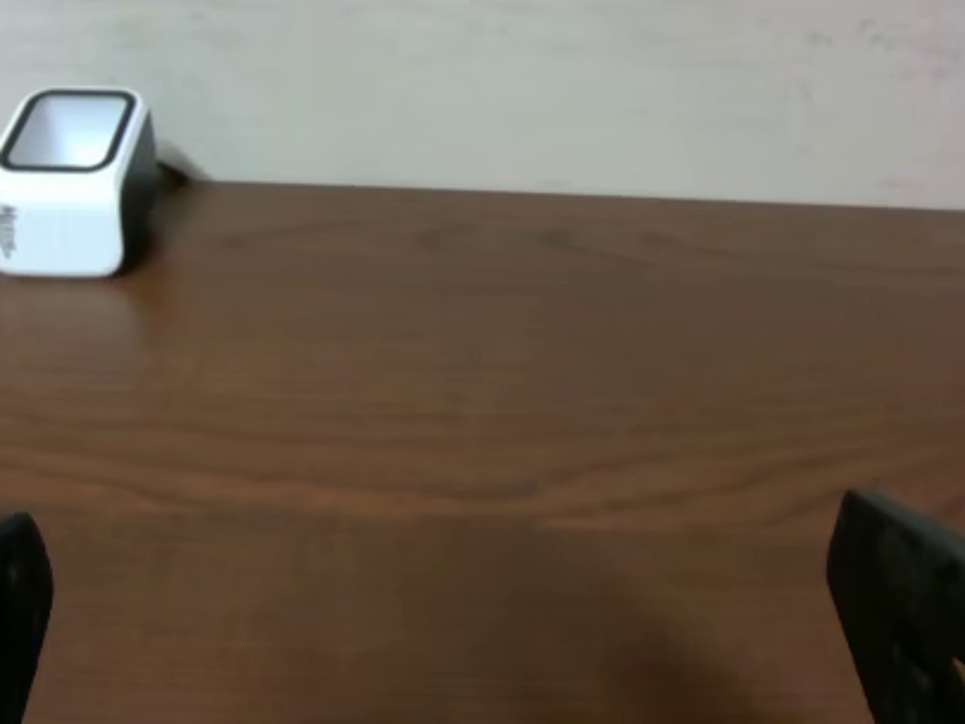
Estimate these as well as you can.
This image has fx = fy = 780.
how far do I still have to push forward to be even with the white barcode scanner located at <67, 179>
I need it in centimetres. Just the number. 35.9
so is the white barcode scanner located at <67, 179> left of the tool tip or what yes
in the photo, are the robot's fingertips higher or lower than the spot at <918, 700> higher
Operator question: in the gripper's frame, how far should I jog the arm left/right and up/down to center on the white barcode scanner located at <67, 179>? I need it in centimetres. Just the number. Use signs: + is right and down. (-20.9, 5.5)
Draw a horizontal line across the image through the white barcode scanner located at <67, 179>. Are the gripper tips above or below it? below
